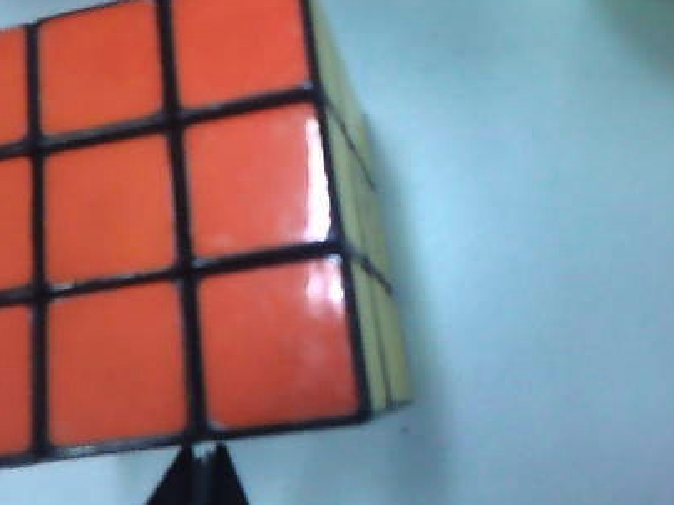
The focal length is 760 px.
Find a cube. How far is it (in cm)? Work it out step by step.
Position in the image: (148, 249)
Endpoints: (102, 7), (158, 443)
Span in pixels = sqrt((158 - 102)^2 + (443 - 7)^2) = 440 px
Physical span ≈ 5.7 cm
Distance = focal length * physical span / span in pixels = 760 * 5.7 / 440 = 9.8 cm
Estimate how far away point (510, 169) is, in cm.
14.7
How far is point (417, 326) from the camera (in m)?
0.144
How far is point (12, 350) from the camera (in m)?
0.095
